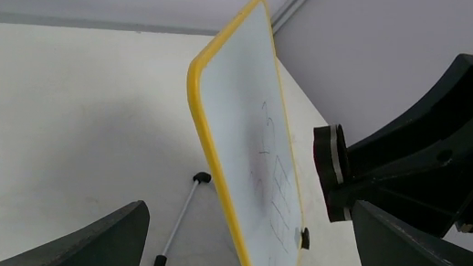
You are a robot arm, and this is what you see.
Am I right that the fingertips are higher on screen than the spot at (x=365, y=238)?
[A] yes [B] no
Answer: A
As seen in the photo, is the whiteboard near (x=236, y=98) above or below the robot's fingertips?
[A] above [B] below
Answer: A
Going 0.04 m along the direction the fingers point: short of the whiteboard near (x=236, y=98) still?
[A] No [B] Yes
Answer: B
